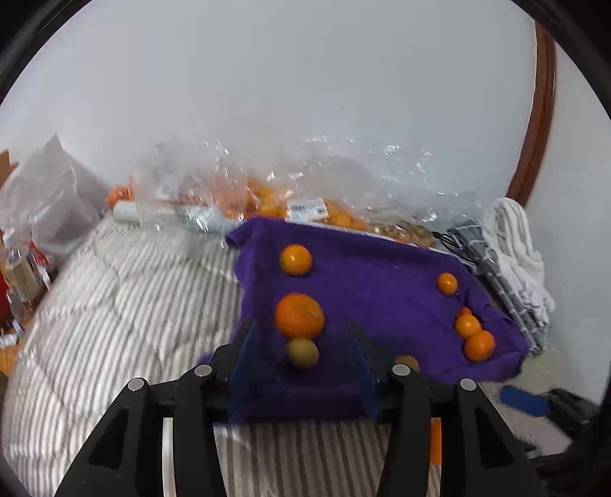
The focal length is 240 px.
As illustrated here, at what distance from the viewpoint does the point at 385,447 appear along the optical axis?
131 millimetres

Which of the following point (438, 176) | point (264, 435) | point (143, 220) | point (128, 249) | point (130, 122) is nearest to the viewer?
point (264, 435)

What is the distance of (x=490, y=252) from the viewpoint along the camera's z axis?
0.339 metres

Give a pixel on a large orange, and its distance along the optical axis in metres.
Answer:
[300, 315], 0.179 metres

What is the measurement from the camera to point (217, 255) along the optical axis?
26.2cm

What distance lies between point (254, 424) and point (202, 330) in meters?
0.090

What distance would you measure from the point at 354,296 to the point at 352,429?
146 millimetres

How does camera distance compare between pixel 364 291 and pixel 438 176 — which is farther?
pixel 438 176

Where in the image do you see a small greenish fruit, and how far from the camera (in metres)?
(303, 353), 0.163 metres

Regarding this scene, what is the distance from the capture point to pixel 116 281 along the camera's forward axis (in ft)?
0.620

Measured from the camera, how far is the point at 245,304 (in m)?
0.172

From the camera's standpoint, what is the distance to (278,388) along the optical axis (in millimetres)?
122

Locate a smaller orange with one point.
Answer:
(296, 260)

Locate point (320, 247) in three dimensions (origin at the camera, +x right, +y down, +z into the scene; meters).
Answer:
(0.023, -0.021, 0.292)

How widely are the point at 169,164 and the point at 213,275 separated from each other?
0.570 feet

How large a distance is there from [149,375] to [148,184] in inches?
9.28

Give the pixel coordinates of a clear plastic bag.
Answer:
[306,184]

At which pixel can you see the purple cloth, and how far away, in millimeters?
(382, 291), 273 millimeters

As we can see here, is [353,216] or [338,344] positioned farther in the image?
[353,216]

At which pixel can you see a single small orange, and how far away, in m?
(447,283), 0.291 m

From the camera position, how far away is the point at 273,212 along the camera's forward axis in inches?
13.12

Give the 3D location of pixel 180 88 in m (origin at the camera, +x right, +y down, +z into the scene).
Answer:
(-0.204, -0.296, 0.269)

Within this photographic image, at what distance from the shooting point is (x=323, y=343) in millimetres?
197
